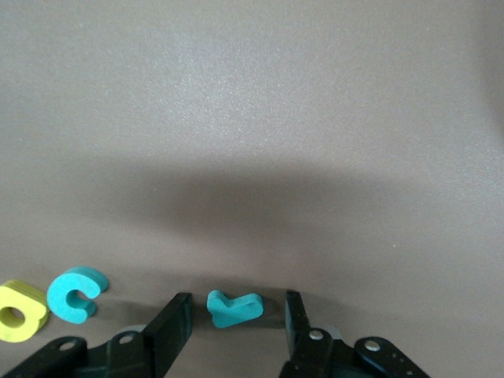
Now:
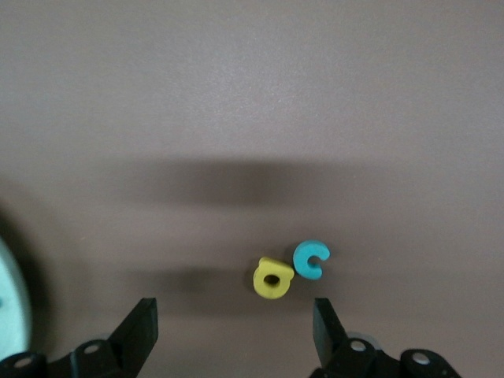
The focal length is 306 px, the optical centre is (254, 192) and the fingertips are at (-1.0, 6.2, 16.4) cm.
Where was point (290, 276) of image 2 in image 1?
[39, 313]
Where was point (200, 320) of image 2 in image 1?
out of view
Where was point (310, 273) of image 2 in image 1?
[70, 313]
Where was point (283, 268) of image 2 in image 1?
[33, 302]
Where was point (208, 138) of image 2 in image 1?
out of view
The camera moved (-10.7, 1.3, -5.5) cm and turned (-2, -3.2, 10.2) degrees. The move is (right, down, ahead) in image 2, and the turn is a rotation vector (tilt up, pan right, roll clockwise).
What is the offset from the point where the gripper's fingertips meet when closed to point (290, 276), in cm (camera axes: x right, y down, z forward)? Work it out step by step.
In image 1: (39, 313)
Lens distortion: small
Without the rotation = (39, 313) rotated by (2, 3.2, -10.2) degrees = (89, 330)
Disparity in x = 89 − 290 = -201 px
Pixels from centre = 89 − 254 = -165 px
Depth = (focal length × move right − pixels from centre × move ahead) / disparity = (306 × (-10.7) − (-165) × (-5.5)) / (-201) = (-3274.2 − 907.5) / (-201) = -4181.7 / (-201) = 20.8 cm
Right of the camera = (x − centre x) × depth / focal length = (290 − 254) × 20.8 / 306 = 2.4 cm
Down from the camera = (y − centre y) × depth / focal length = (276 − 192) × 20.8 / 306 = 5.7 cm
Offset = (right, down, depth) − fingertips = (2.4, 5.7, 20.8) − (-1.0, 6.2, 16.4) = (3.4, -0.5, 4.4) cm
Between the fingers? no
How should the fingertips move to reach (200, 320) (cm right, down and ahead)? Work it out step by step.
In image 1: out of view, so can't triangulate
Estimated depth ≈ 21.6 cm
Right of the camera = (x − centre x) × depth / focal length = (200 − 254) × 21.6 / 306 = -3.8 cm
Down from the camera = (y − centre y) × depth / focal length = (320 − 192) × 21.6 / 306 = 9.0 cm
Offset = (right, down, depth) − fingertips = (-3.8, 9.0, 21.6) − (-1.0, 6.2, 16.4) = (-2.8, 2.8, 5.2) cm
Between the fingers? no
